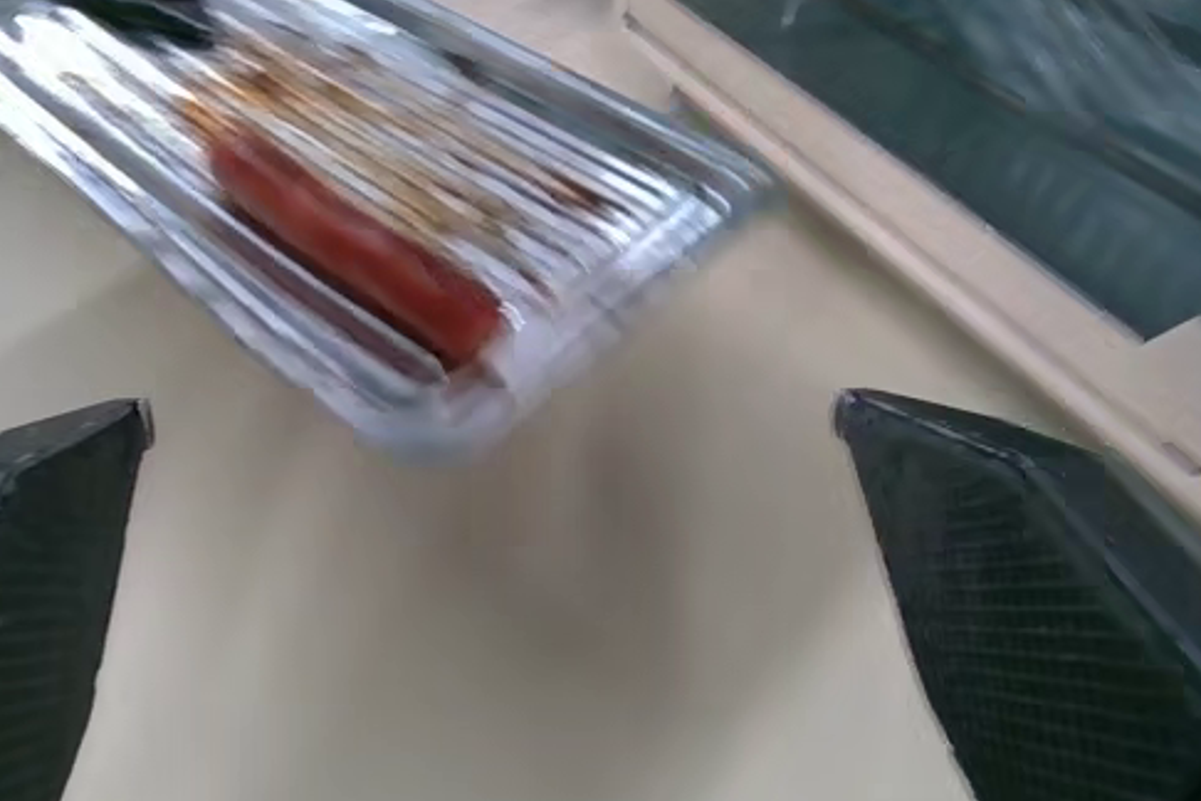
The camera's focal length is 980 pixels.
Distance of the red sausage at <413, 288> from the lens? 18.7 centimetres
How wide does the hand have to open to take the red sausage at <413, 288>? 1.5 centimetres
